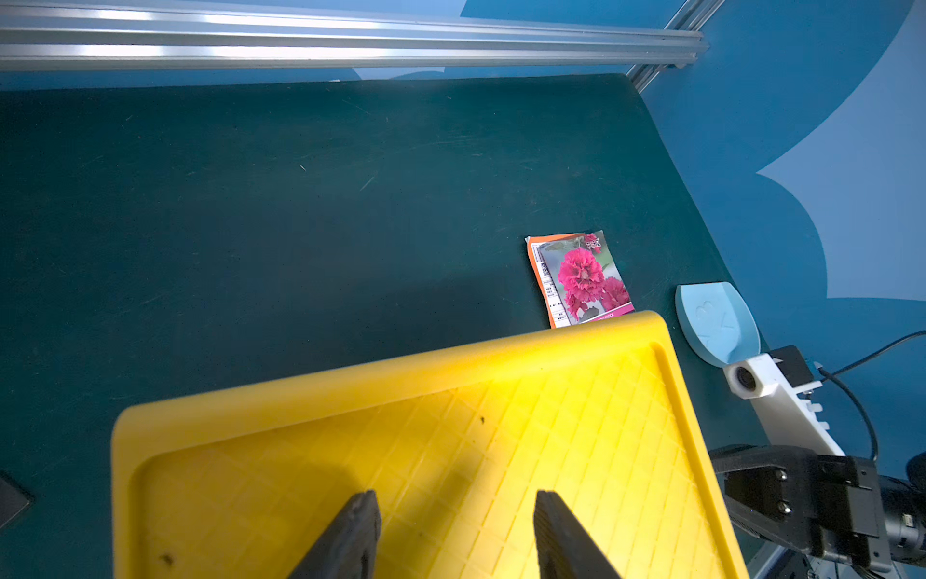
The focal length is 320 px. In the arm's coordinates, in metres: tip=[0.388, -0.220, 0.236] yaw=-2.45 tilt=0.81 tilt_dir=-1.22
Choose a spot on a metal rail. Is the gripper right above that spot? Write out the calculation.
Metal rail: pixel (152, 34)
Where the gripper would land: (443, 480)
Gap right in the picture: about -0.196 m
Gap up in the picture: about 0.286 m
Picture right, in the arm's axes = (cos(yaw), sin(yaw)) = (cos(-2.45), sin(-2.45)) = (-0.770, -0.638)
Picture up, in the arm's axes = (-sin(yaw), cos(yaw)) = (0.638, -0.770)
Move = gap right * picture right + gap up * picture up = -0.196 * (-0.770, -0.638) + 0.286 * (0.638, -0.770) = (0.333, -0.095) m
Target = tip + move = (0.388, -0.220) + (0.333, -0.095) = (0.721, -0.315) m
Distance to move = sqrt(0.333^2 + (-0.095)^2) = 0.346 m
Lined up (within 0.02 m)? 0.346 >= 0.02, so no
